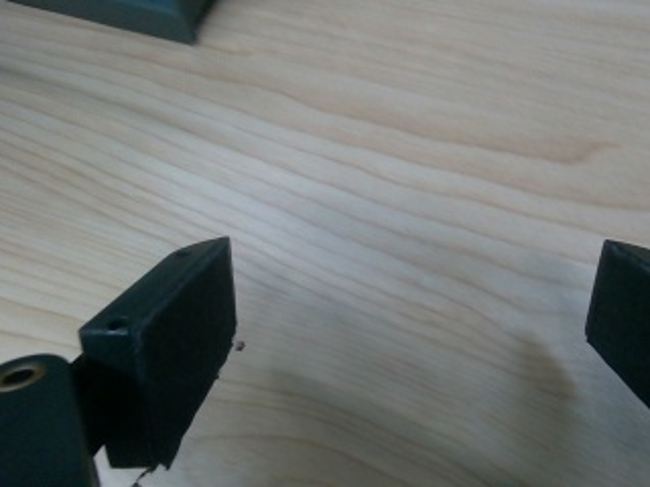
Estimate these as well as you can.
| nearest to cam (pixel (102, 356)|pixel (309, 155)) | pixel (102, 356) |
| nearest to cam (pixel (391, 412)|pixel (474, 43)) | pixel (391, 412) |
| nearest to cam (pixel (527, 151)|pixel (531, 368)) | pixel (531, 368) |
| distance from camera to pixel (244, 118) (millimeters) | 160 |
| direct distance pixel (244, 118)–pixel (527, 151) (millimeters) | 98 |
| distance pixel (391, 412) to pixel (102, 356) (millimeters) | 68 |
